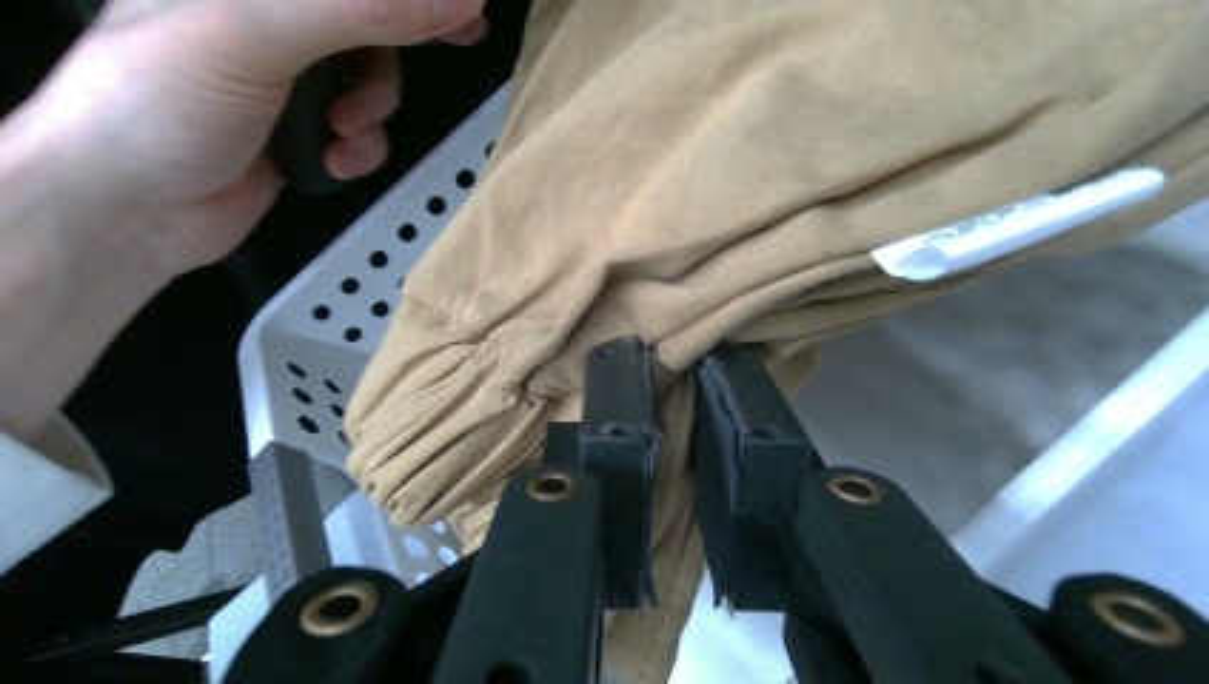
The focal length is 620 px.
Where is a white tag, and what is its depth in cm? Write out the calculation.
Location: (933, 255)
Edges: (887, 269), (1164, 180)
Apparent span = √((1164 - 887)² + (269 - 180)²) = 291 px
Real span ≈ 3.9 cm
Depth = focal length · real span / apparent span = 620 · 3.9 / 291 = 8.3 cm
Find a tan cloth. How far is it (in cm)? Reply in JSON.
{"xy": [745, 138], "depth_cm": 9.6}
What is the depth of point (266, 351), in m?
0.22
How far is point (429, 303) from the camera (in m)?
0.12
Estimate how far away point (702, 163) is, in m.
0.10
